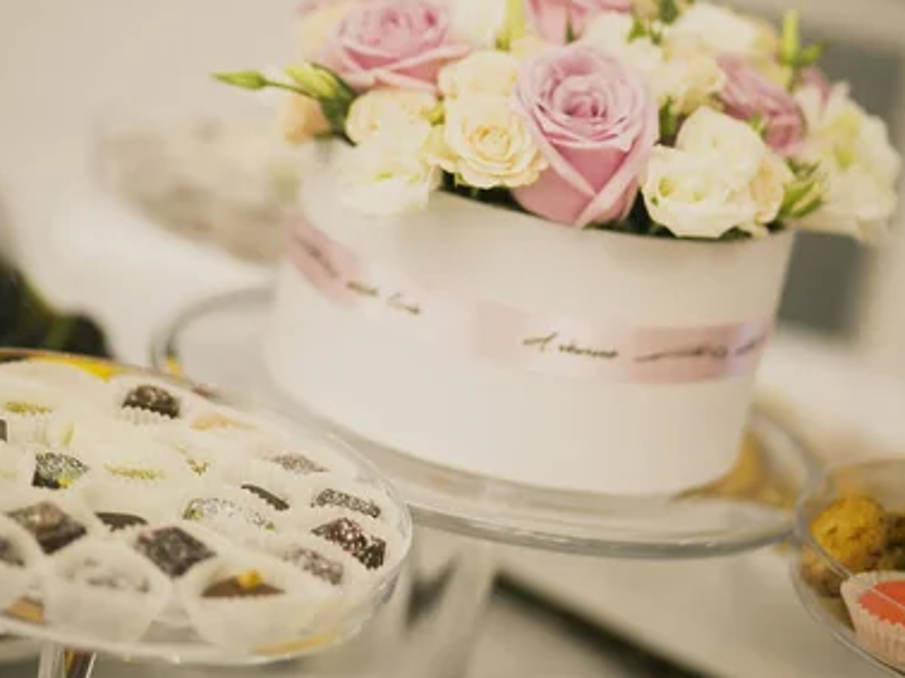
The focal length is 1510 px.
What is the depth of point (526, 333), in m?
0.84
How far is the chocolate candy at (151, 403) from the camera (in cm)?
78.1
